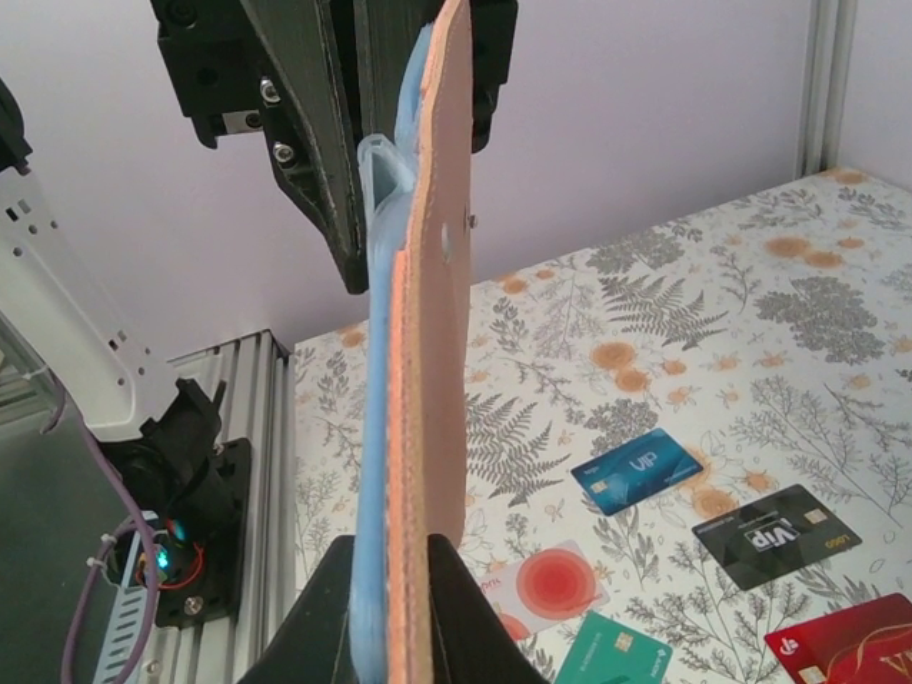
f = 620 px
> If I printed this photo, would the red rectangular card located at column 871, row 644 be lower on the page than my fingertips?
Yes.
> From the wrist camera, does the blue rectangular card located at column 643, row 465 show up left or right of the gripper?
Right.
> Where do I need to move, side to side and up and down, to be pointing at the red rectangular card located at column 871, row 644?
26.7 cm right, 22.6 cm down.
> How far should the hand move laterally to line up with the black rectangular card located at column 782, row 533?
25.7 cm right.
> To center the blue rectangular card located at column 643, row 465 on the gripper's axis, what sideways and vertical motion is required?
19.2 cm right, 21.8 cm down.
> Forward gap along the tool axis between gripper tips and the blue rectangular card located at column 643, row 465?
33.0 cm.
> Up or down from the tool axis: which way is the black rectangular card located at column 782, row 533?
Down.
